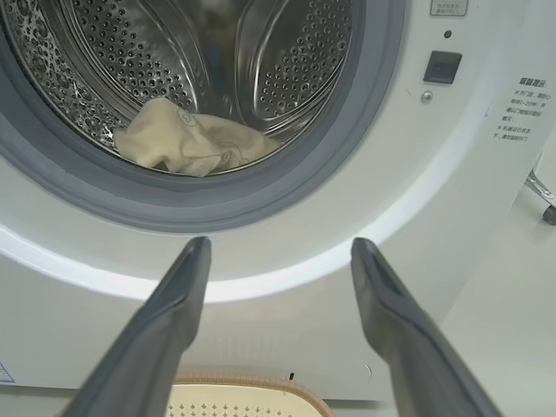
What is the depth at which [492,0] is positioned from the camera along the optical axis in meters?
0.228

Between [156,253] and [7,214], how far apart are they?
13.1 cm

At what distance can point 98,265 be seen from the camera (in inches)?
14.17

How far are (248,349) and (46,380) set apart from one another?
260 mm

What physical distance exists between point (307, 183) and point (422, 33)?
140 millimetres

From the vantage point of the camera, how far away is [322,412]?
381mm

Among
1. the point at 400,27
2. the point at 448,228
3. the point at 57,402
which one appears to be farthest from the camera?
the point at 57,402

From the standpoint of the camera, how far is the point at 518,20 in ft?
0.742

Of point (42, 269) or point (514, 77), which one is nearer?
point (514, 77)

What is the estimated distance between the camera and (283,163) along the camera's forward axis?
320mm

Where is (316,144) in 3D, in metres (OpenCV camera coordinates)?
(0.031, -0.051, 0.293)

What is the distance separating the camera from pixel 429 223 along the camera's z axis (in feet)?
1.041

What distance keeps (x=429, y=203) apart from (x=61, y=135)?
336 mm

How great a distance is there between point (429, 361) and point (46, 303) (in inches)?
15.68

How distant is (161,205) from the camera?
32.8 centimetres

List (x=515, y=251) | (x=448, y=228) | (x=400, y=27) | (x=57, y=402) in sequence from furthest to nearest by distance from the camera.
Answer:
(x=515, y=251) > (x=57, y=402) > (x=448, y=228) > (x=400, y=27)

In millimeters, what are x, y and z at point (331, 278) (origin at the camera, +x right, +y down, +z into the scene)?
(52, 67, 354)

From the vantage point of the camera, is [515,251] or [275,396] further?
[515,251]

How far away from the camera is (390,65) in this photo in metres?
0.253

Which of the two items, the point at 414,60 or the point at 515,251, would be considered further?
the point at 515,251

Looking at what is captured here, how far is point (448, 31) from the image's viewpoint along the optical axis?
9.53 inches

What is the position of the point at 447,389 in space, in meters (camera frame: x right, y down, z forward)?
(0.029, 0.031, 0.064)

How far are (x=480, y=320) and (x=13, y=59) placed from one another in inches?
30.65
